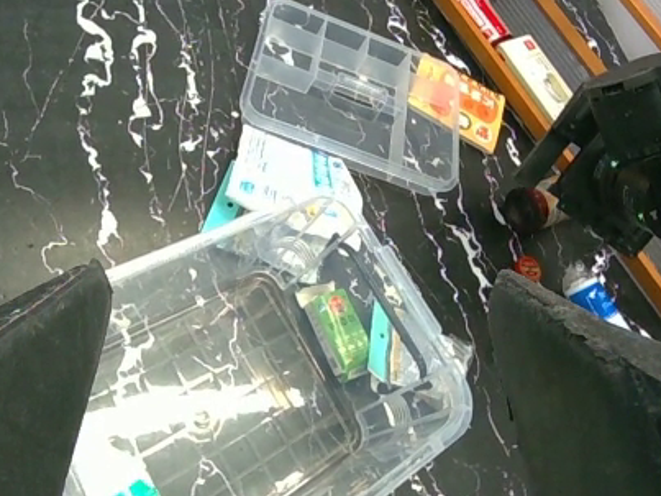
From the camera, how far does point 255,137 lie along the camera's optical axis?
1.696 ft

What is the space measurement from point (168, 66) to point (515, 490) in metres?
0.439

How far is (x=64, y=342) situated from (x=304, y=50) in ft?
1.634

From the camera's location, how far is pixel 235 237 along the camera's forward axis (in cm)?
36.2

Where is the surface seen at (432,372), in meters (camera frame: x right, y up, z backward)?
(0.060, -0.072, -0.389)

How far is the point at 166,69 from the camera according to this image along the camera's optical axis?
0.527 m

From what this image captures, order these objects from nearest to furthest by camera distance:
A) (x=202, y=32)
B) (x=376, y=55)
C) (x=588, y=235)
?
(x=202, y=32)
(x=376, y=55)
(x=588, y=235)

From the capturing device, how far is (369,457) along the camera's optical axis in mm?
425

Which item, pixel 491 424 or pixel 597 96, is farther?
pixel 491 424

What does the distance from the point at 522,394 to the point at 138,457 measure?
0.326 meters

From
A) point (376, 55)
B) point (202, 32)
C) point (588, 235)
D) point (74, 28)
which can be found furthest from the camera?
point (588, 235)

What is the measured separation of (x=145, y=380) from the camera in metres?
0.419

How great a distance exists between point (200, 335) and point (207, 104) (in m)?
0.201

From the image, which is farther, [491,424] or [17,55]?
[491,424]

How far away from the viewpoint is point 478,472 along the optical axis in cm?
50.2

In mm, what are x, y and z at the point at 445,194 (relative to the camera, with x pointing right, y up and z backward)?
(108, 51, -611)

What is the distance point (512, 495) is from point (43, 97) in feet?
1.528

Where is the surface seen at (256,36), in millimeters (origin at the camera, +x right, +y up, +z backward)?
(-69, 198, -590)

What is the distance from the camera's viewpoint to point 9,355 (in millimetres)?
100

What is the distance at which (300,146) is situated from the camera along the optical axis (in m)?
0.535

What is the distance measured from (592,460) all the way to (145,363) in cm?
36.4

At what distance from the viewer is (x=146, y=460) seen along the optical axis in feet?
1.315

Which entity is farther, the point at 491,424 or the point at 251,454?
the point at 491,424
